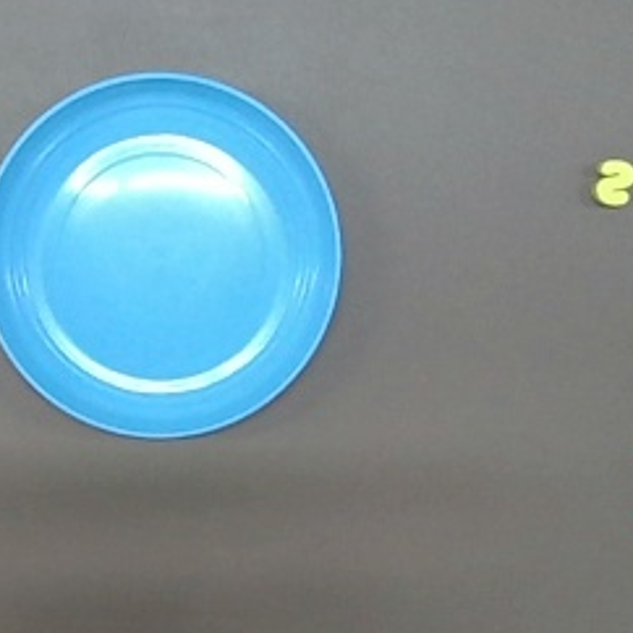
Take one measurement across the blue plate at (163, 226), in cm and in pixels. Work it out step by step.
True span: about 19.7 cm
Edge pixels: (160, 74), (160, 438)
Span in pixels = 438 - 74 = 364 px
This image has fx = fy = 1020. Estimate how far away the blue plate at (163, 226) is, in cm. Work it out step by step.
Distance = focal length * true span / span in pixels = 1020 * 19.7 / 364 = 55.2 cm
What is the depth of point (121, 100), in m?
0.547
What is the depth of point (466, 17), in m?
0.552
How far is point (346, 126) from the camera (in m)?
0.562
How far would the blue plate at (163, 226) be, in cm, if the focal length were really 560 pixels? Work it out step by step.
Distance = focal length * true span / span in pixels = 560 * 19.7 / 364 = 30.3 cm
